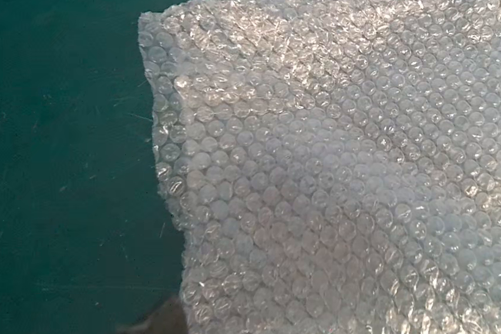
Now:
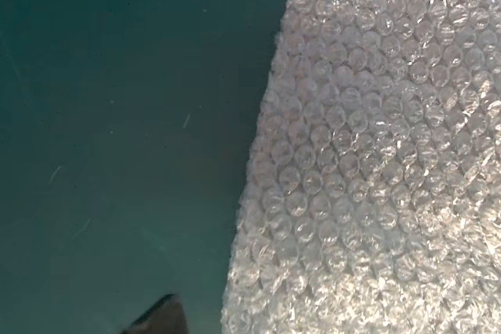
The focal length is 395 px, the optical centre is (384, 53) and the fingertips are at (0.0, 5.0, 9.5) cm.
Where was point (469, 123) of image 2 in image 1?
[372, 333]
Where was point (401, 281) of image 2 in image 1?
out of view
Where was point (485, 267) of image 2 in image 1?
out of view
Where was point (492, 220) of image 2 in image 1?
out of view
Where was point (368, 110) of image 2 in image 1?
out of view
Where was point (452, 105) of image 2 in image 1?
[353, 326]
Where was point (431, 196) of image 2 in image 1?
out of view
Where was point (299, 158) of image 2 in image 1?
out of view
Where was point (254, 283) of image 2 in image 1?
out of view
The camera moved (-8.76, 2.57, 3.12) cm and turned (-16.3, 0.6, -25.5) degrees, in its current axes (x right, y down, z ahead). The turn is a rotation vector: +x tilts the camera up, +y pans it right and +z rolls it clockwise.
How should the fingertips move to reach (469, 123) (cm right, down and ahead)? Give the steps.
In image 1: (372, 333)
Lens distortion: small
With the camera's turn undone = (372, 333) rotated by (16.3, -0.6, 25.5) degrees = (289, 165)
Shift in x = 289 - 469 = -180 px
Pixels from centre = 289 - 384 = -95 px
Depth = (focal length × move right - pixels from centre × move ahead) / shift = (395 × (-8.76) - (-95) × 3.12) / (-180) = (-3460.2 - (-296.4)) / (-180) = -3163.8 / (-180) = 17.6 cm
Right of the camera ≈ 3.8 cm
Down from the camera ≈ 2.9 cm
From the fingertips = (right, down, depth) - fingertips = (3.8, 2.9, 17.6) - (0.0, 5.0, 9.5) = (3.8, -2.1, 8.1) cm
Between the fingers? no
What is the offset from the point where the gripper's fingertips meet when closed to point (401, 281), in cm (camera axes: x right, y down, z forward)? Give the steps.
In image 1: out of view, so can't triangulate
Depth ≈ 16.4 cm
Right of the camera ≈ 0.7 cm
Down from the camera ≈ 8.9 cm
From the fingertips = (right, down, depth) - fingertips = (0.7, 8.9, 16.4) - (0.0, 5.0, 9.5) = (0.7, 3.9, 6.9) cm
Between the fingers? no
